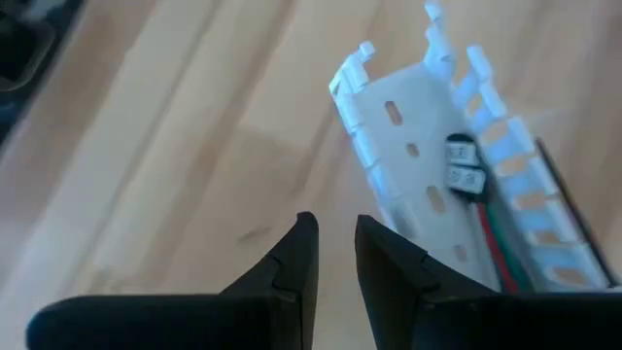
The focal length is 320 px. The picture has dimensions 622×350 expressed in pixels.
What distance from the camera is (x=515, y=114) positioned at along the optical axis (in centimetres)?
14.5

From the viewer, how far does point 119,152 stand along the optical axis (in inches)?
7.12

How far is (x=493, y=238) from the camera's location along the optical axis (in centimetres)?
12.5

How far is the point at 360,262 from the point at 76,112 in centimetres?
19.7

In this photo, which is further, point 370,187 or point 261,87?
point 261,87

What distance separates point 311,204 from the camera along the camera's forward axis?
15.5 cm

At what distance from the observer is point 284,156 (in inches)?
6.38

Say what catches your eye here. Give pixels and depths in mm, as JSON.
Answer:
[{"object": "white slotted duct", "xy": [427, 166], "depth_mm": 130}]

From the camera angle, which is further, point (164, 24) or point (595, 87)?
point (164, 24)

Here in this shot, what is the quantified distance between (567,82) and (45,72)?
297mm

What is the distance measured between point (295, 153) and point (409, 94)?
61mm

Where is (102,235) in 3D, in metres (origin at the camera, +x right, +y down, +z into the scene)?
(-0.116, 0.033, 0.173)

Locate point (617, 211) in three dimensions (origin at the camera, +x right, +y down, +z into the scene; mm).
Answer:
(129, 15, 130)

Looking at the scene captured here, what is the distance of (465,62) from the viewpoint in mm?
153

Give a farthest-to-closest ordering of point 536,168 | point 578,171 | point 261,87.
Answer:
point 261,87 → point 578,171 → point 536,168

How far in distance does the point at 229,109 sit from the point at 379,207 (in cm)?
9.6

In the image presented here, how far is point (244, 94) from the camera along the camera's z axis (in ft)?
0.57

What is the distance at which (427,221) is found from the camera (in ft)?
0.41
